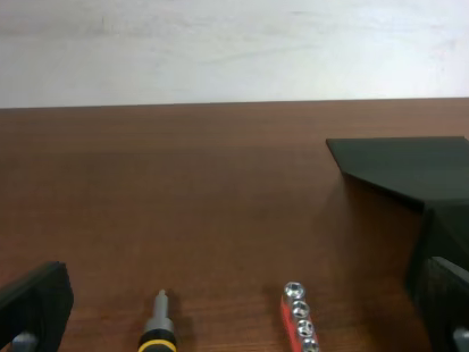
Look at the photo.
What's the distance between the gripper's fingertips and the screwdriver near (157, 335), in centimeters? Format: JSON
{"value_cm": 18.0}
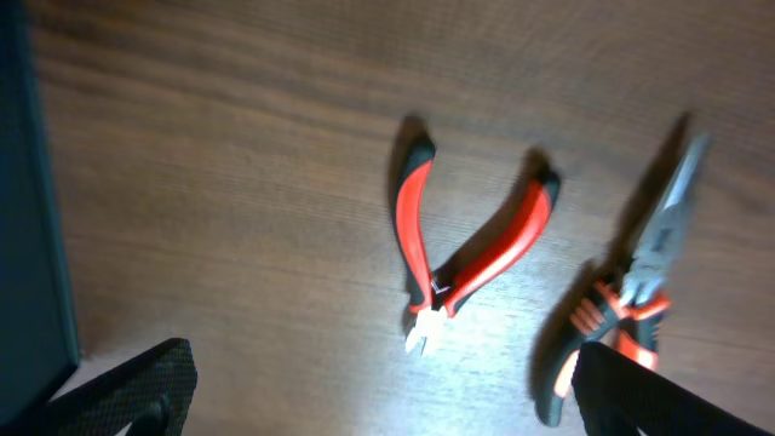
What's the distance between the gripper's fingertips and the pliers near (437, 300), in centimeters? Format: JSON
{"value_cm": 9.5}
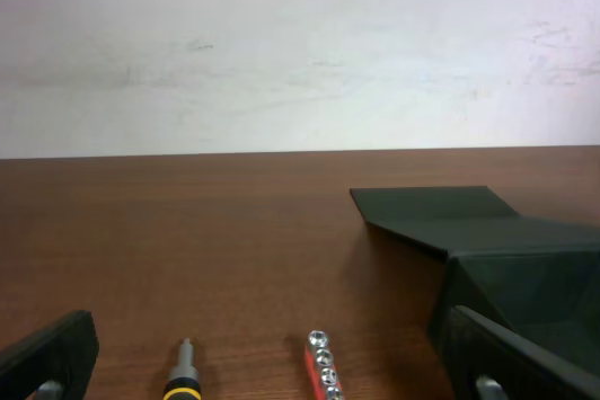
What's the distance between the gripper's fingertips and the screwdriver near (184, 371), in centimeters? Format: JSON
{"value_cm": 18.7}
